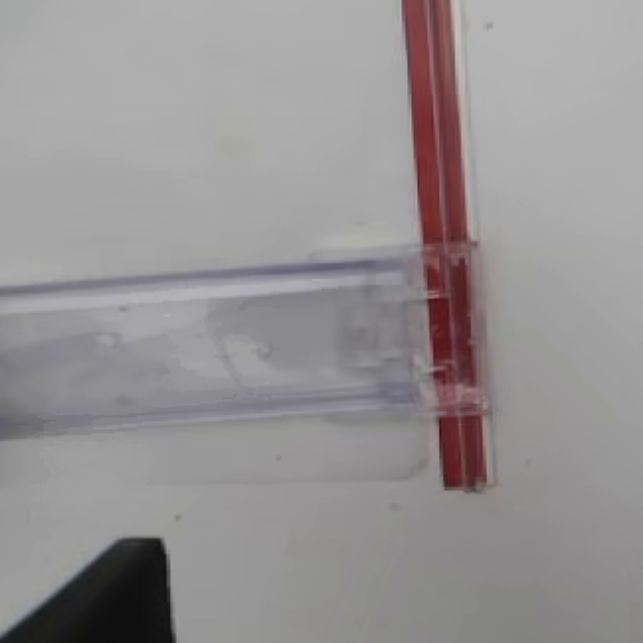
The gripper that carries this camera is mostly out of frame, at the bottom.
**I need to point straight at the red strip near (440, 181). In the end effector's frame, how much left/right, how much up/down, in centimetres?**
Right: 0.7 cm; up: 3.2 cm.

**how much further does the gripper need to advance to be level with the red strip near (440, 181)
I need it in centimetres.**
~10.7 cm.

